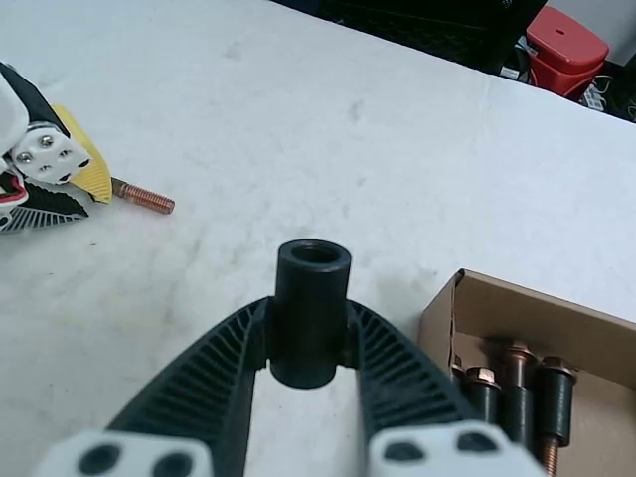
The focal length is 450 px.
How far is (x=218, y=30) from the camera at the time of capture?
0.40 m

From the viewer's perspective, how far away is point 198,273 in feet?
0.82

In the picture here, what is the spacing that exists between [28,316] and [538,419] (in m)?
0.26

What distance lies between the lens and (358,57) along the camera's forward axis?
1.368ft

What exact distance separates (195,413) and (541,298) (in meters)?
0.19

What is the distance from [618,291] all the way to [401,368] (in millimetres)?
279

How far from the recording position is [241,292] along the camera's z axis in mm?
248

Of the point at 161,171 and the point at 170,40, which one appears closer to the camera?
the point at 161,171

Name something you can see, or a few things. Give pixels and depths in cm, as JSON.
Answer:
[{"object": "cardboard box", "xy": [517, 303], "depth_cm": 23.0}, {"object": "upright black sleeve", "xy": [313, 284], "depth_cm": 12.0}]

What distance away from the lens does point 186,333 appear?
0.23 m

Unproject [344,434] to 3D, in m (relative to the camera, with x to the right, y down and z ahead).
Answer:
(0.008, 0.094, 0.216)

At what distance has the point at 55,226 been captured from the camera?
24.8 cm

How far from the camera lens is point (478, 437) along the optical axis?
0.08 metres

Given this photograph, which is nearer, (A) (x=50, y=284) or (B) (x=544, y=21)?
(A) (x=50, y=284)

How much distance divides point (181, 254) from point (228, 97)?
0.485 feet

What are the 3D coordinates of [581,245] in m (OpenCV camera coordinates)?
(0.186, 0.005, 0.329)

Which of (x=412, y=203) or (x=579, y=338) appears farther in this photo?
(x=412, y=203)

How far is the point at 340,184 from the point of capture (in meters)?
0.31
